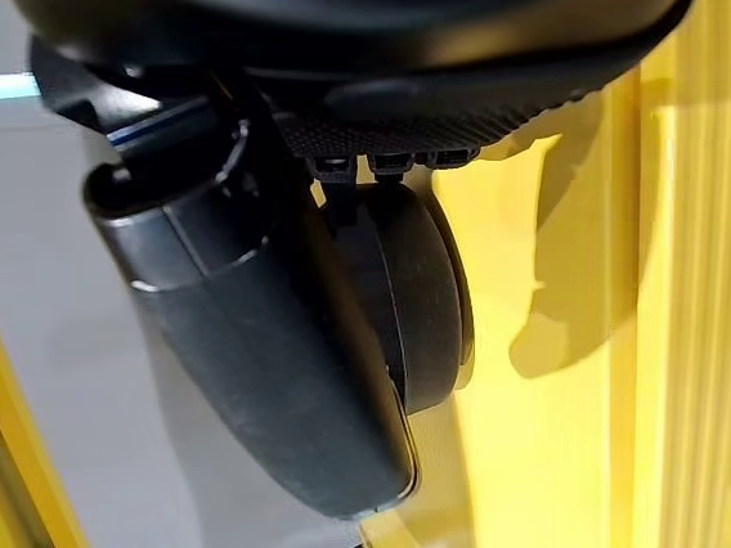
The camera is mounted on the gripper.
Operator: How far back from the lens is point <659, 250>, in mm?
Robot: 104 mm from the camera.
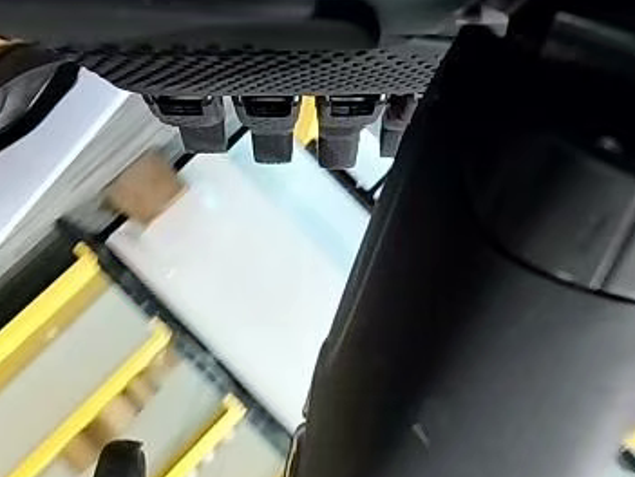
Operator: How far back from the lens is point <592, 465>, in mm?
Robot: 64 mm from the camera.
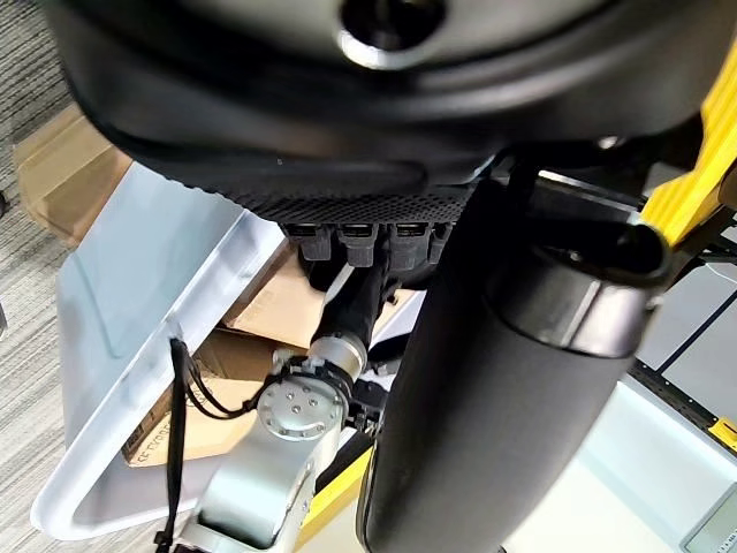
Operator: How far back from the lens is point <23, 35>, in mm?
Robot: 410 mm from the camera.
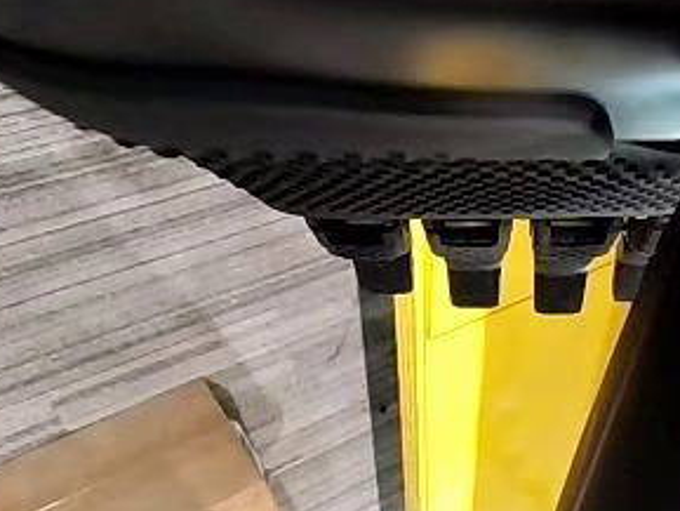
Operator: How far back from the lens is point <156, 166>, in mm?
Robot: 780 mm from the camera.
